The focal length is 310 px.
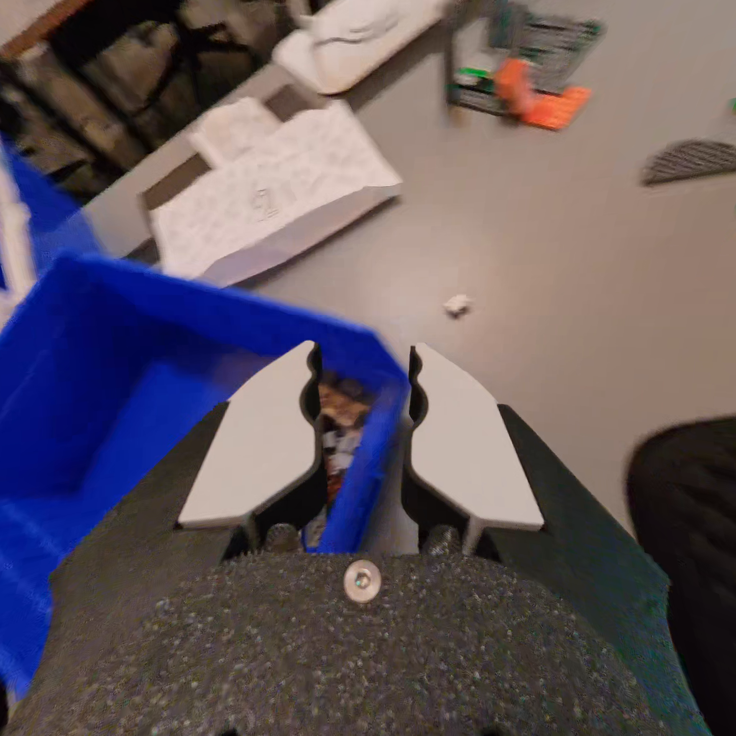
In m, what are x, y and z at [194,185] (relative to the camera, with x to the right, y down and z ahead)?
(-0.210, -0.221, 0.373)

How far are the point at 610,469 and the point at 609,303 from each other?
0.117 metres

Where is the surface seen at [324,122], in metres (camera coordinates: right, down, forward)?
(-0.048, -0.273, 0.343)

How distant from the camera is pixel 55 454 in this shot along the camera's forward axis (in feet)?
0.901

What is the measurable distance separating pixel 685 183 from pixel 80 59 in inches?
71.05

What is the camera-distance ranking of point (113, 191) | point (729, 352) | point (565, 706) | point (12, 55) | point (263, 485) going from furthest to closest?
point (12, 55)
point (113, 191)
point (729, 352)
point (263, 485)
point (565, 706)

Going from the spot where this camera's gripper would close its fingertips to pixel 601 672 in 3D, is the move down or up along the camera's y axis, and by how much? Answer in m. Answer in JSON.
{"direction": "down", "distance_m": 0.049}

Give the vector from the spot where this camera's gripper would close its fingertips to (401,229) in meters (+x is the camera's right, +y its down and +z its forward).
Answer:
(0.033, -0.123, 0.150)

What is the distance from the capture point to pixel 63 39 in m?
1.026

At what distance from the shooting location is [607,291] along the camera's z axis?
227 millimetres

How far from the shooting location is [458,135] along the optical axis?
0.310 meters

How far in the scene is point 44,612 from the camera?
0.588ft

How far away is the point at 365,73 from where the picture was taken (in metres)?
0.372

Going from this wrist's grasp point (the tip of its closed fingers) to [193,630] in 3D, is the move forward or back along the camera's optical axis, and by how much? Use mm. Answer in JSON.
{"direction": "back", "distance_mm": 100}

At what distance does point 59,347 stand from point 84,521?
5.86 inches

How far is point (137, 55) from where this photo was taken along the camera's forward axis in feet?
7.187

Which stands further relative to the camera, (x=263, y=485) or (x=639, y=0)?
(x=639, y=0)

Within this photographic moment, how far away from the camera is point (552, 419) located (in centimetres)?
21.2

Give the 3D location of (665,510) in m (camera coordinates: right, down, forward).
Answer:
(0.162, 0.078, 0.168)

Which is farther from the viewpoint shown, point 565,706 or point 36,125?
point 36,125

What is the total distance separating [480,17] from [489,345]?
0.405 m

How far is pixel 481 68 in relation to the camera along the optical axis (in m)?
0.321

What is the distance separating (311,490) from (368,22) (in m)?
0.563

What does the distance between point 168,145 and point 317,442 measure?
0.569 metres

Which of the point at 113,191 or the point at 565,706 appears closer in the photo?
the point at 565,706

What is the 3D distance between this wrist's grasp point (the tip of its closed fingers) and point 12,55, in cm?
164.4

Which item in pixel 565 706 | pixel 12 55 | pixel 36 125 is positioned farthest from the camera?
pixel 36 125
